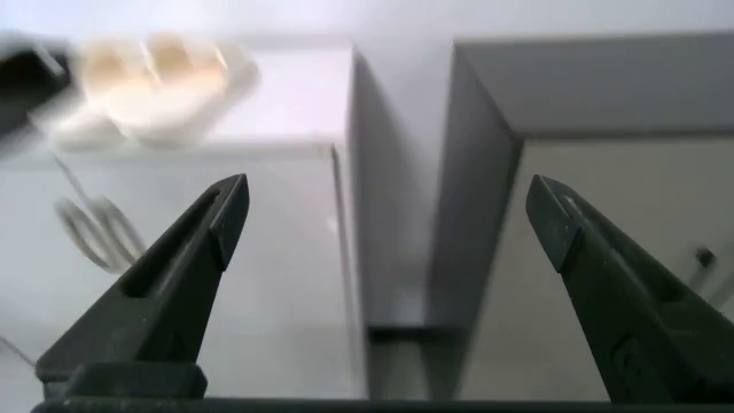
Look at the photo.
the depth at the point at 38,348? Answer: 58.0 cm
